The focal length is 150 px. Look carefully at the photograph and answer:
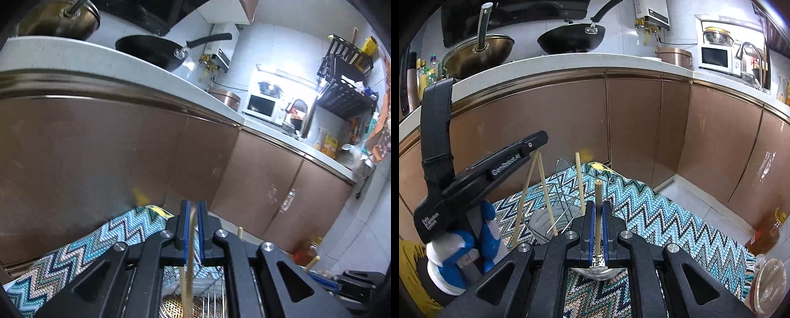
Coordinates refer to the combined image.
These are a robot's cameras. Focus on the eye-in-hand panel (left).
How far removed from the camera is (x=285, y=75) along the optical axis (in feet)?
3.617

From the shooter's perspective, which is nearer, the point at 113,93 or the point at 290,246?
the point at 113,93

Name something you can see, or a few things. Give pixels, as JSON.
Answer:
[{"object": "perforated metal holder", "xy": [176, 306]}]

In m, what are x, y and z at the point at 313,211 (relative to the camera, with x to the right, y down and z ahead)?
(0.770, 0.297, 0.694)

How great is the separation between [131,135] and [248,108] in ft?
4.411

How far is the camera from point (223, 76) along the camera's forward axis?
1.390 metres

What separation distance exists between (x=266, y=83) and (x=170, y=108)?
1.322 m

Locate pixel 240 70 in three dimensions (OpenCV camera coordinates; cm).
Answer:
(50.3, -99.8, 130.3)

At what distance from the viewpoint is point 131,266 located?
5.6 cm

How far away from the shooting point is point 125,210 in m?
0.340

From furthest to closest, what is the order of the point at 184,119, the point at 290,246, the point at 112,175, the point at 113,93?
the point at 290,246 → the point at 184,119 → the point at 112,175 → the point at 113,93

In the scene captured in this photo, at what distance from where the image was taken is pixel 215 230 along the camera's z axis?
0.078 meters

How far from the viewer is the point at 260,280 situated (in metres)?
0.049

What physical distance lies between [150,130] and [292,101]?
1116 millimetres

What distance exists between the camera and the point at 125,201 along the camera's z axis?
32.8 cm

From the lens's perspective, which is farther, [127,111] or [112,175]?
[112,175]

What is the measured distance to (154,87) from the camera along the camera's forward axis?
259mm

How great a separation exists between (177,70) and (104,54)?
3.282 feet
